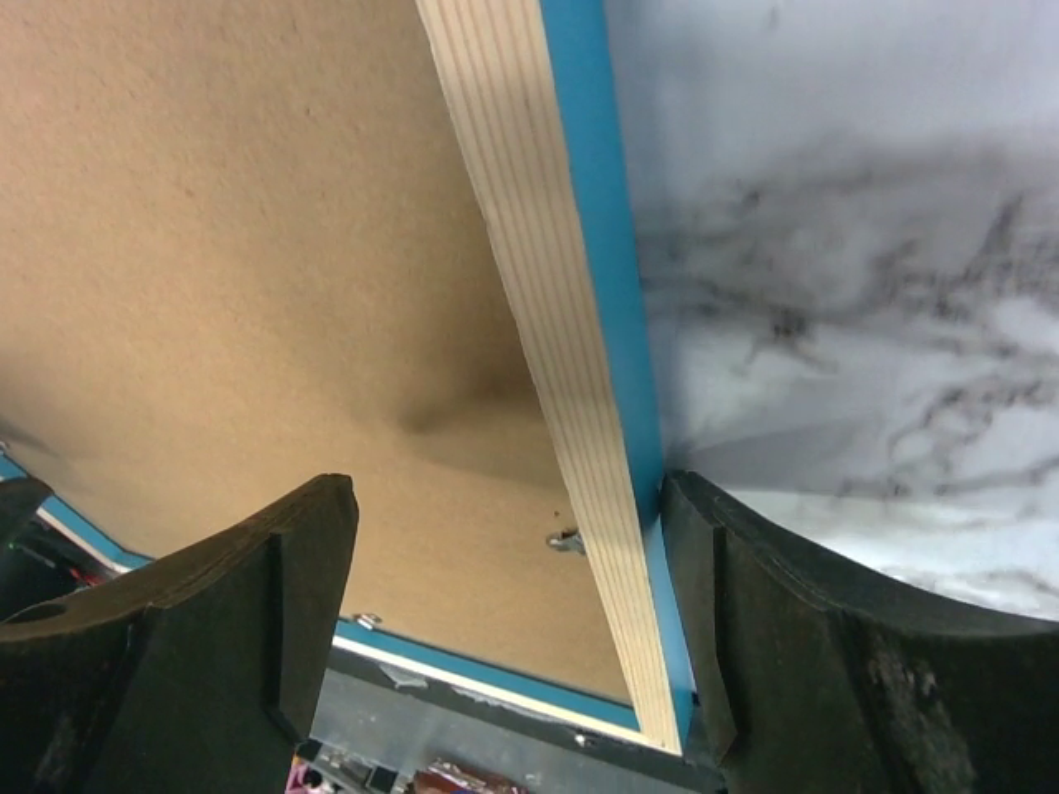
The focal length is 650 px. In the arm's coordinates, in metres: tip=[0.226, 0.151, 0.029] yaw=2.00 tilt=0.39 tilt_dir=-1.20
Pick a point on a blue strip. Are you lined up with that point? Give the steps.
Blue strip: at (575, 23)
Spot straight below the gripper: (529, 443)
Offset right in the image: about 0.010 m
Offset up in the image: about 0.096 m
Image right, in the arm's axes = (cos(yaw), sin(yaw)) = (cos(2.00), sin(2.00)) = (-0.416, 0.909)
Image up, in the arm's axes = (-sin(yaw), cos(yaw)) = (-0.909, -0.416)
Move = offset right * image right + offset up * image up = 0.010 * (-0.416, 0.909) + 0.096 * (-0.909, -0.416) = (-0.091, -0.031) m
Target = tip + move = (0.226, 0.151) + (-0.091, -0.031) = (0.135, 0.120) m
Length of the move = sqrt((-0.091)^2 + (-0.031)^2) = 0.096 m
Lined up (within 0.02 m)? 0.096 >= 0.02, so no
